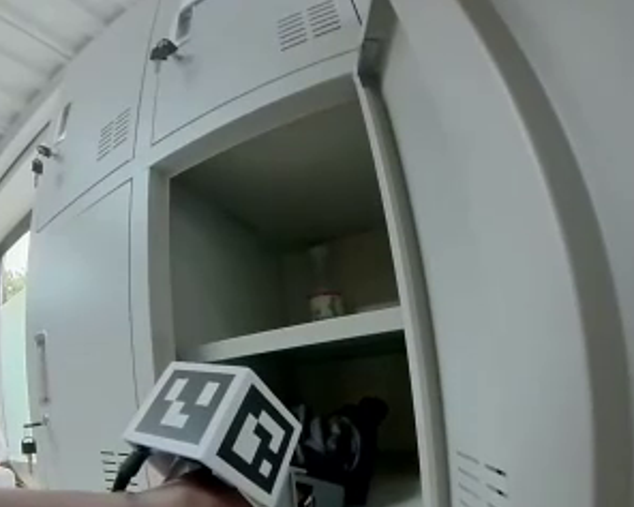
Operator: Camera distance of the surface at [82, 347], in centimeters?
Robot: 32.9 centimeters
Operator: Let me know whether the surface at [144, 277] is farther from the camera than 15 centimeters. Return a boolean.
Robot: true
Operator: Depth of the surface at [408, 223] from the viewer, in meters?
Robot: 0.233 meters
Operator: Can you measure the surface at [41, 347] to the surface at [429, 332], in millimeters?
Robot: 502 millimeters
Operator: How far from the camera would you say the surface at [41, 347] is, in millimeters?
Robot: 368 millimeters
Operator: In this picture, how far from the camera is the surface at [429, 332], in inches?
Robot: 8.1 inches
